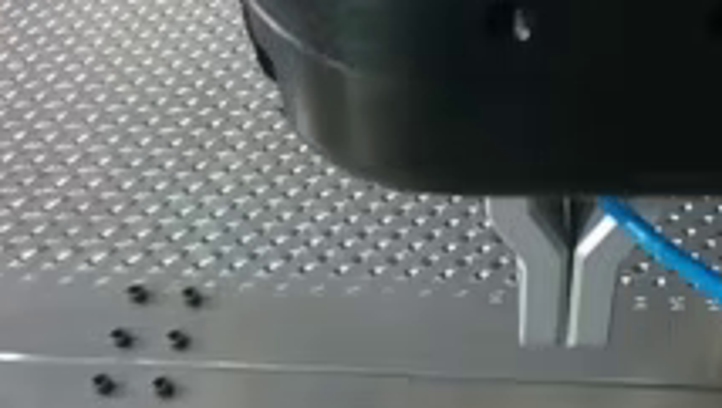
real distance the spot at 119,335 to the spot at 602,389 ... 10.1 inches
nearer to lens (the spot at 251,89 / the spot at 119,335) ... the spot at 119,335
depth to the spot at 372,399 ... 20.4 inches
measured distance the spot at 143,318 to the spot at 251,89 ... 7.9 inches
